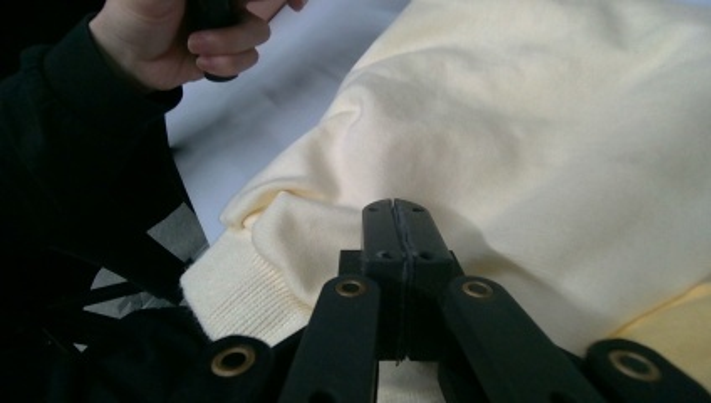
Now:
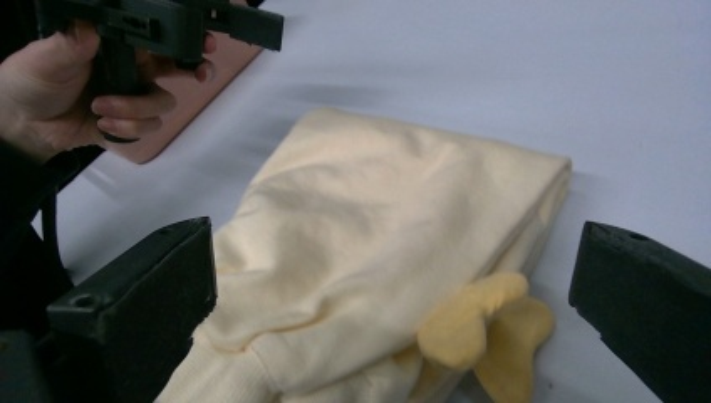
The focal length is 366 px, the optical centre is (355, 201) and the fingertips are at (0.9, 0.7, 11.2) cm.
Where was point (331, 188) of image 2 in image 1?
[464, 86]
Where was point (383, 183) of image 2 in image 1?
[549, 86]
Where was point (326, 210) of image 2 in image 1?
[455, 122]
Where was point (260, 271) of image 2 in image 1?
[358, 209]
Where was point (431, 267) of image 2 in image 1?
[631, 241]
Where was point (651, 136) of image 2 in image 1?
out of view
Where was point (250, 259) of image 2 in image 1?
[346, 188]
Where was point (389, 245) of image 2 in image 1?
[550, 190]
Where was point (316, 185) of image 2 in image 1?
[442, 78]
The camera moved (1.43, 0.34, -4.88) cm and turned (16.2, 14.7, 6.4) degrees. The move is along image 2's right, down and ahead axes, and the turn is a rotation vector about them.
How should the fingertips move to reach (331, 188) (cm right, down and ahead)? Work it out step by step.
Same point in image 1: (464, 86)
Lens distortion: small
Corrected for the turn = (464, 86) rotated by (-16.2, -14.7, -6.4) degrees = (357, 190)
Disparity in x = 357 - 331 = 26 px
Pixels from centre = 357 - 355 = 2 px
Depth = (focal length · move right - pixels from centre · move ahead) / disparity = (366 · 1.43 - 2 · (-4.88)) / 26 = (523.38 - (-9.76)) / 26 = 533.14 / 26 = 20.5 cm
Right of the camera = (x - centre x) · depth / focal length = (331 - 355) · 20.5 / 366 = -1.3 cm
Down from the camera = (y - centre y) · depth / focal length = (188 - 201) · 20.5 / 366 = -0.7 cm
Offset = (right, down, depth) - fingertips = (-1.3, -0.7, 20.5) - (0.9, 0.7, 11.2) = (-2.2, -1.4, 9.3) cm
Between the fingers? no
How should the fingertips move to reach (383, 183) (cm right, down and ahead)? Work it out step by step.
Same point in image 1: (549, 86)
Lens distortion: small
Corrected for the turn = (549, 86) rotated by (-16.2, -14.7, -6.4) degrees = (428, 185)
Disparity in x = 428 - 383 = 45 px
Pixels from centre = 428 - 355 = 73 px
Depth = (focal length · move right - pixels from centre · move ahead) / disparity = (366 · 1.43 - 73 · (-4.88)) / 45 = (523.38 - (-356.24)) / 45 = 879.62 / 45 = 19.5 cm
Right of the camera = (x - centre x) · depth / focal length = (383 - 355) · 19.5 / 366 = 1.5 cm
Down from the camera = (y - centre y) · depth / focal length = (183 - 201) · 19.5 / 366 = -1.0 cm
Offset = (right, down, depth) - fingertips = (1.5, -1.0, 19.5) - (0.9, 0.7, 11.2) = (0.6, -1.7, 8.3) cm
Between the fingers? no
